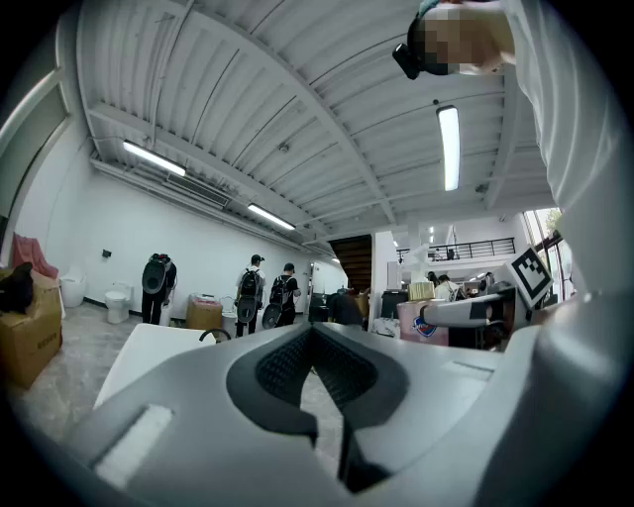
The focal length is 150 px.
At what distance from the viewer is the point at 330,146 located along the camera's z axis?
1.720 metres

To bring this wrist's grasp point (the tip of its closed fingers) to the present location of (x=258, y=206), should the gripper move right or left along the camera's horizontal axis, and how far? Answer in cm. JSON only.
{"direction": "left", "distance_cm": 108.4}

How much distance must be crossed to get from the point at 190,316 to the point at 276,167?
309.2cm

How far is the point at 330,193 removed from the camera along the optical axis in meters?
2.704

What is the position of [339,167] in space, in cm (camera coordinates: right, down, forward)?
(37.8, -125.3, 207.9)

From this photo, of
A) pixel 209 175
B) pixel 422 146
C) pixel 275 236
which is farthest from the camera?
pixel 275 236

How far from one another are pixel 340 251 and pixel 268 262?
88.64 inches

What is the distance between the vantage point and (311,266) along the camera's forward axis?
5.450 metres

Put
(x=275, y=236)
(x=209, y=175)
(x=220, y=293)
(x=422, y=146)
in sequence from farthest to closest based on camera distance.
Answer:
(x=275, y=236) > (x=220, y=293) > (x=209, y=175) > (x=422, y=146)

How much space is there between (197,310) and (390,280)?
467.3 cm

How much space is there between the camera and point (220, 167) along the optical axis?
6.434 feet

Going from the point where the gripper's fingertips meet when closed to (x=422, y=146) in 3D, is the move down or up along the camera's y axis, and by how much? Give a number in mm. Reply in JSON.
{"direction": "up", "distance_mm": 1400}

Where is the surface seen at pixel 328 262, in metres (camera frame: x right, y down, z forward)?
(0.560, 0.502, 5.915)

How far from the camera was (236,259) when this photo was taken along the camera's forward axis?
3.673 m

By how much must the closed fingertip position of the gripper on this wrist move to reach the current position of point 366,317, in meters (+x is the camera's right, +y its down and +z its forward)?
(1.185, 1.499, 3.068)

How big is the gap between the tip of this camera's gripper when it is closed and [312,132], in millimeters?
2077

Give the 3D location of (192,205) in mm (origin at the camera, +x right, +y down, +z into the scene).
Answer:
(-2565, -949, 2572)

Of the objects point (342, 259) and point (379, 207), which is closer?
point (379, 207)

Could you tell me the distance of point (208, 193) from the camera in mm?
2502

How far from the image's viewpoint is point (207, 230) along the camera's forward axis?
3.154m

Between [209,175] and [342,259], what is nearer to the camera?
[209,175]

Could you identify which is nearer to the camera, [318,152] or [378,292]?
[318,152]

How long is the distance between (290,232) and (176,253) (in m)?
3.073

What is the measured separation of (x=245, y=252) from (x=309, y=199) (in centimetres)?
230.1

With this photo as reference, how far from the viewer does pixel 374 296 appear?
10.209ft

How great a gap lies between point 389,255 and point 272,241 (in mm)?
3695

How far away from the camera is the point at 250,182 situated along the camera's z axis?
7.772ft
